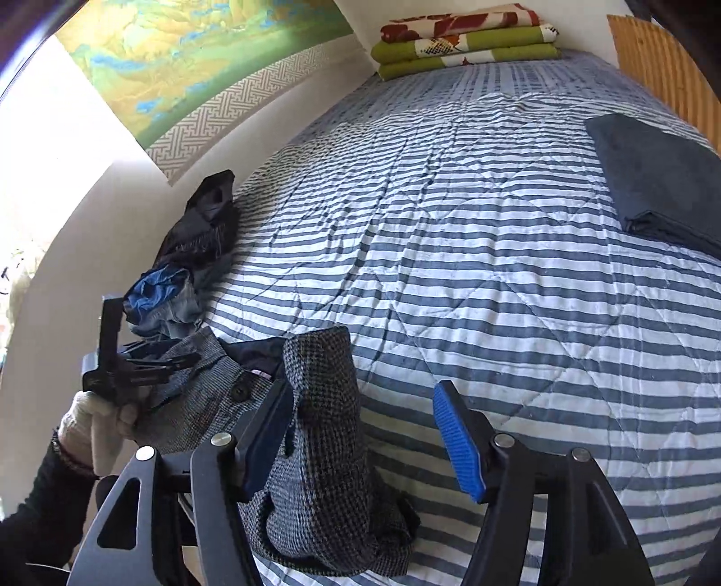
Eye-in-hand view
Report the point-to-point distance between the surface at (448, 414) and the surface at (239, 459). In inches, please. 2.9 inches
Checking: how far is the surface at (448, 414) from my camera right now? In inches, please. 3.8 inches
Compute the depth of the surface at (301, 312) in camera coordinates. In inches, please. 12.8 inches
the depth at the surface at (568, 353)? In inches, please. 6.4 inches
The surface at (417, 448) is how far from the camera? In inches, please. 7.3 inches
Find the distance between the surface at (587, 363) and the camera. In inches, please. 5.9 inches
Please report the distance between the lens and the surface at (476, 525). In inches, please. 5.3 inches
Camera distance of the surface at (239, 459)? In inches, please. 2.7 inches
